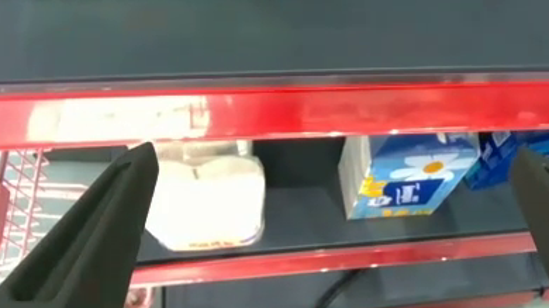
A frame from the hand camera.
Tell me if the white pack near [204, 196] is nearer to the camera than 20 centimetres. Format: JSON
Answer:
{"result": false}
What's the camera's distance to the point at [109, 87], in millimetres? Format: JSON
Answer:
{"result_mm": 314}
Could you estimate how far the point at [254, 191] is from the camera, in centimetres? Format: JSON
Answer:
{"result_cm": 59.1}
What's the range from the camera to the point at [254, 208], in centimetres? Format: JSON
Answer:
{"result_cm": 61.3}
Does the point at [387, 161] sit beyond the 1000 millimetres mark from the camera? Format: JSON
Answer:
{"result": false}
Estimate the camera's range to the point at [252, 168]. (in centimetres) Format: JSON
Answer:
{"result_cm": 58.0}
